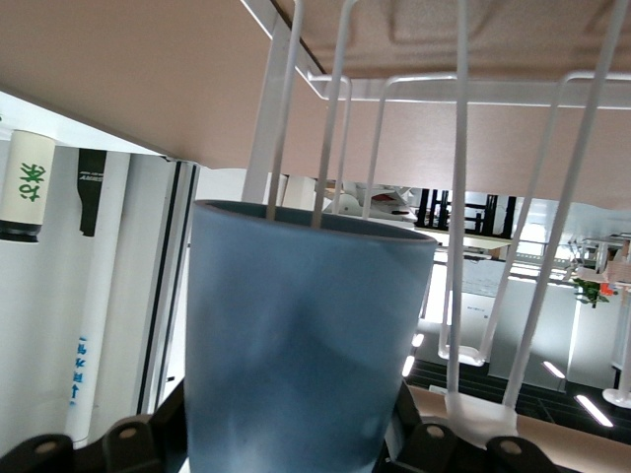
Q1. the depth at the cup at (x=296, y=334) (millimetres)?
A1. The depth is 90 mm.

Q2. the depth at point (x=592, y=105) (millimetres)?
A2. The depth is 143 mm.

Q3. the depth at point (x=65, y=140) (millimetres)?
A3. The depth is 720 mm.

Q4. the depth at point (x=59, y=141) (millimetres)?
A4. The depth is 755 mm.

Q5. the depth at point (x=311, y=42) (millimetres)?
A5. The depth is 201 mm.

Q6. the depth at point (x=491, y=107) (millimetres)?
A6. The depth is 246 mm.

